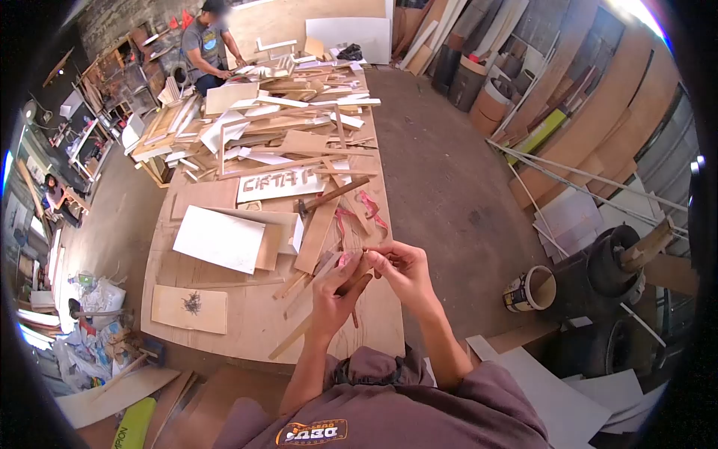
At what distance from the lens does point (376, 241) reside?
2.899 feet

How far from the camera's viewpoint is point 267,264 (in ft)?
2.67

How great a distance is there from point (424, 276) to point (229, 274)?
773 mm

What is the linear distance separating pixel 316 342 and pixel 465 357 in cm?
26.8

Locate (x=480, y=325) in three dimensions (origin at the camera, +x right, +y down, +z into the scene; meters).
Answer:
(0.861, 0.759, 1.302)

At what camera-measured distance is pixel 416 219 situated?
6.275ft

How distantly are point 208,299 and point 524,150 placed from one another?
2.76 metres

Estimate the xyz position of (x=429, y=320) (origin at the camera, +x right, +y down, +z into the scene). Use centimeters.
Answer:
(11.1, 15.9, 31.4)

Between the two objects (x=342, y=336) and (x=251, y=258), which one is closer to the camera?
(x=342, y=336)

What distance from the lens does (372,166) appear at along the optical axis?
3.484 ft

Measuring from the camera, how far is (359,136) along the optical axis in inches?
45.37

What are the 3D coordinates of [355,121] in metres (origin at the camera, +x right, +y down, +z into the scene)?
(-0.007, -0.490, 1.125)

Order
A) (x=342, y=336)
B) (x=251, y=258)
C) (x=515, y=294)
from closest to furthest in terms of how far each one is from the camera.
(x=342, y=336)
(x=251, y=258)
(x=515, y=294)

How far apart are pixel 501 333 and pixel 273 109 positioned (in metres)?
1.99

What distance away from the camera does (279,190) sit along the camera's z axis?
96.2cm

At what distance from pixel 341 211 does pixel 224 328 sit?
0.67m

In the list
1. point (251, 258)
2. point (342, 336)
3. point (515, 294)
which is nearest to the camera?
point (342, 336)

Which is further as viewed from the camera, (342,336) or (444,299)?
(444,299)

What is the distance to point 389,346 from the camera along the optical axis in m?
0.70

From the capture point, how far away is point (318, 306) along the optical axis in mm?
345

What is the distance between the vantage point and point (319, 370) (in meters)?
0.34

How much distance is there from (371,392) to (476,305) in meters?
1.40
